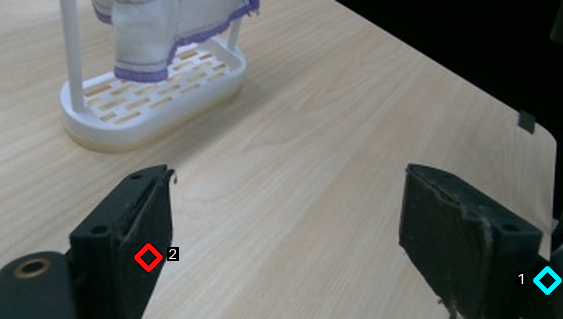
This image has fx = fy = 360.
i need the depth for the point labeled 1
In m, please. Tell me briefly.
Approximately 0.065 m.
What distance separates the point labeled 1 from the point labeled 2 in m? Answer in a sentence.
It's about 0.075 m.
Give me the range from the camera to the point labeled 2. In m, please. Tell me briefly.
Somewhere near 0.074 m.
